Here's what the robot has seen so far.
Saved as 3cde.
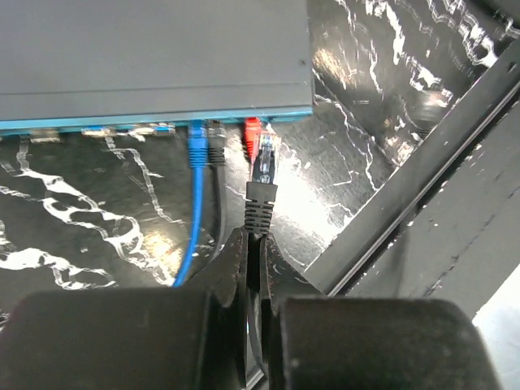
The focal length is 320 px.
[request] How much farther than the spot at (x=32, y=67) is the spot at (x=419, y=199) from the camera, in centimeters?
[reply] 10
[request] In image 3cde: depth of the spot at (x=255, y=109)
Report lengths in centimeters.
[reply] 22
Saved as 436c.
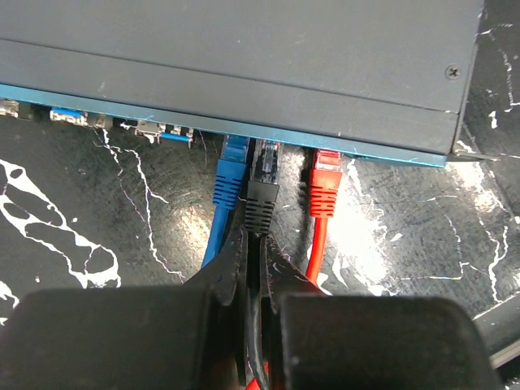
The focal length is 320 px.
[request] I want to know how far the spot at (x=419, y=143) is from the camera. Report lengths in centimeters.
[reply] 12
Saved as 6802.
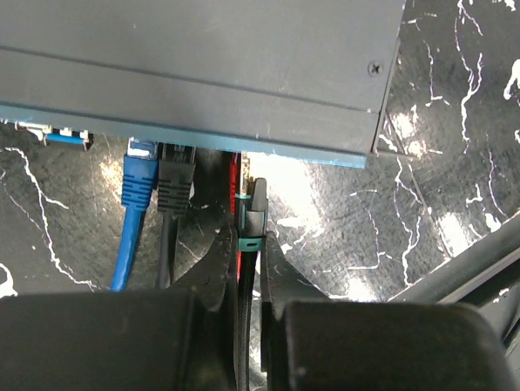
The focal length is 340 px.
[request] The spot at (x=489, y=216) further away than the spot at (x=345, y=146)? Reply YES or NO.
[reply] YES
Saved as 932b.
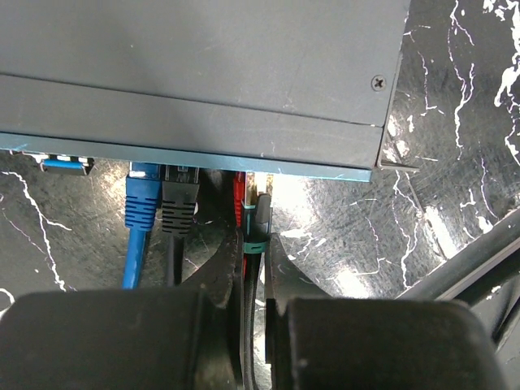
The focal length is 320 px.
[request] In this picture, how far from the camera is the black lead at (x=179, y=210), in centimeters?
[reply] 12
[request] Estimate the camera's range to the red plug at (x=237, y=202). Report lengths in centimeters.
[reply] 13
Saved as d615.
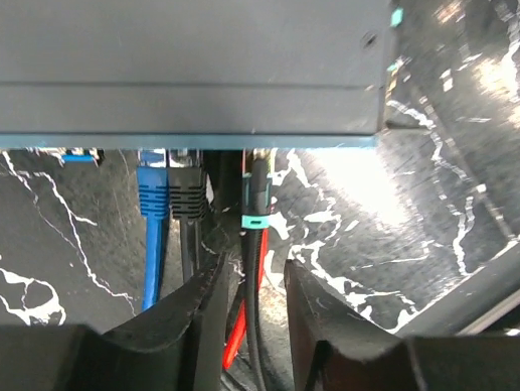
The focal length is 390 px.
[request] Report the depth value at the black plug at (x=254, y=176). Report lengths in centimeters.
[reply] 14
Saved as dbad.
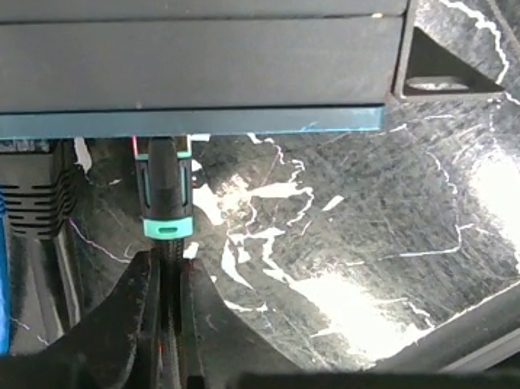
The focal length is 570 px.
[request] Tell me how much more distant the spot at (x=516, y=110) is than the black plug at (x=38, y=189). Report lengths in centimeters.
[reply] 4
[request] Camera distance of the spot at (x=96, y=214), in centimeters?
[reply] 16
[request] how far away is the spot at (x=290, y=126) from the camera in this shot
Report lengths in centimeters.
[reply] 10
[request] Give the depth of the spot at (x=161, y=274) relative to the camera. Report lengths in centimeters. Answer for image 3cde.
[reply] 26
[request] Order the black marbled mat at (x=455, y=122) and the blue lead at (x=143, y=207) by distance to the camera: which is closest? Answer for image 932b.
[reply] blue lead
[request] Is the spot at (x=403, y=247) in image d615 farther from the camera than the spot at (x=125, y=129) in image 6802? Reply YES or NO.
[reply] YES
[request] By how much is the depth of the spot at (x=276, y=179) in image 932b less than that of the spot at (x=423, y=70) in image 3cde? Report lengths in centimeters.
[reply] 13
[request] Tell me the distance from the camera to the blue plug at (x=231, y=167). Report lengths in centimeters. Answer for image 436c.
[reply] 14
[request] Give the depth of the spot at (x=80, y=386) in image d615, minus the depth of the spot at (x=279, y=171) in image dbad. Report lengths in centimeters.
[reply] -12
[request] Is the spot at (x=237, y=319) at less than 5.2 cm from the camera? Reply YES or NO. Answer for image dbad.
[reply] NO
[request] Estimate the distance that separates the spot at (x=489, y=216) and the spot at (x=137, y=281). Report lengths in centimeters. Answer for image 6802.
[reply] 20
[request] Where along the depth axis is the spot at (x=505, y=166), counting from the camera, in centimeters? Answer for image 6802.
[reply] 19
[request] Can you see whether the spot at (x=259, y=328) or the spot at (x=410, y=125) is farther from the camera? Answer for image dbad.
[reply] spot at (x=410, y=125)
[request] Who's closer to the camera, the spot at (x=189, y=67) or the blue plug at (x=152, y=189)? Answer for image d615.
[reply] spot at (x=189, y=67)
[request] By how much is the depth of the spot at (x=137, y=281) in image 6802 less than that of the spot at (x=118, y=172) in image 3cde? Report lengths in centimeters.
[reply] 8
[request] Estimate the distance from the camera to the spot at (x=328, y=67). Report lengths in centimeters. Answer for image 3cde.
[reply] 27
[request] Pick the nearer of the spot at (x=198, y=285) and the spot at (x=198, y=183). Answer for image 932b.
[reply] spot at (x=198, y=285)
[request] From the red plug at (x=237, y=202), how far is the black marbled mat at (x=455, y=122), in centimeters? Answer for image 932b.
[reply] 13
